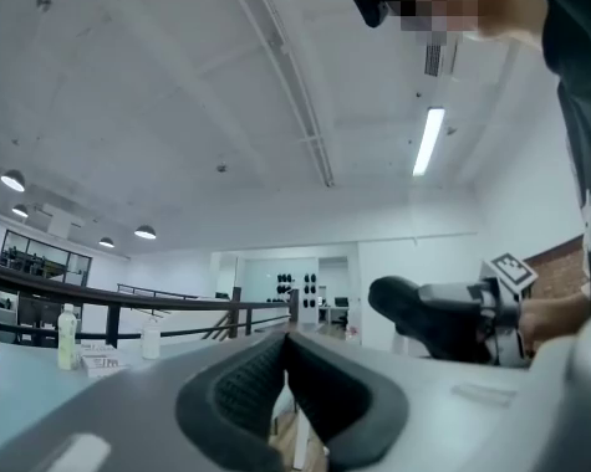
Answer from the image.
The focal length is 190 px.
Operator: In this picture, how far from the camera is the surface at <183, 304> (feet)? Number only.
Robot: 3.7
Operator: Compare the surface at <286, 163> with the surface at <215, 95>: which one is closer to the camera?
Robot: surface at <215, 95>
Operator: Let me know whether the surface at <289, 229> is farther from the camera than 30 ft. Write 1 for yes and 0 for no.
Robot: 0
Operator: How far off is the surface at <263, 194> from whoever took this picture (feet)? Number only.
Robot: 14.7
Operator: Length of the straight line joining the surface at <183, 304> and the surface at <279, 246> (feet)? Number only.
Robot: 9.8
